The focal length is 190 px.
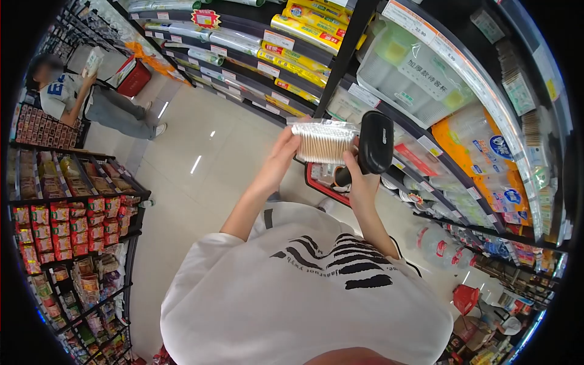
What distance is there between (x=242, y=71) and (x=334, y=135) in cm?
78.8

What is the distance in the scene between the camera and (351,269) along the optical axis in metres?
0.260

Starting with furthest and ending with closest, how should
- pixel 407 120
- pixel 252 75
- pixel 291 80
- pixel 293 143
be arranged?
1. pixel 252 75
2. pixel 291 80
3. pixel 407 120
4. pixel 293 143

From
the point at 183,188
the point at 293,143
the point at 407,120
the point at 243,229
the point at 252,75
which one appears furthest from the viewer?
the point at 183,188

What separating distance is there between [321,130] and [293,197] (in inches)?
48.00

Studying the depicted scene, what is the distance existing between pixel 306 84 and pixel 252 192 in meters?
0.477

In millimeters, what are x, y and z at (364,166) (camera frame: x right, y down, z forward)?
(112, -18, 282)

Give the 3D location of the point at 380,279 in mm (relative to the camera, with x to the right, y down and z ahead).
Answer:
(127, 150, 224)

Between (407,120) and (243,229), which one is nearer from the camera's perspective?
(243,229)

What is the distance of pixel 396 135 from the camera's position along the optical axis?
0.582 metres

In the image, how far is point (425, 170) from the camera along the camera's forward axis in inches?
26.73

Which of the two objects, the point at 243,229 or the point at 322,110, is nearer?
the point at 243,229

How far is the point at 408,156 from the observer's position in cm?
67.9

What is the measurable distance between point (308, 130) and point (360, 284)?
0.832ft

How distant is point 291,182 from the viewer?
1.540m

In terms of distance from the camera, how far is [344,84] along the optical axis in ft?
1.588

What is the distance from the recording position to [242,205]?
1.102 ft

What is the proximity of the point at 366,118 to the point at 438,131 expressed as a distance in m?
0.343

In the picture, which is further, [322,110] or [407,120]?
[322,110]

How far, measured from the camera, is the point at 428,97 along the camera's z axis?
34.4 cm

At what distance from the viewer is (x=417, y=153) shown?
616 mm

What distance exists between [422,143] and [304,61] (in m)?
0.470

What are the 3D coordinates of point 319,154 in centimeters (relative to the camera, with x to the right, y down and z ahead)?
(4.7, -4.1, 33.3)
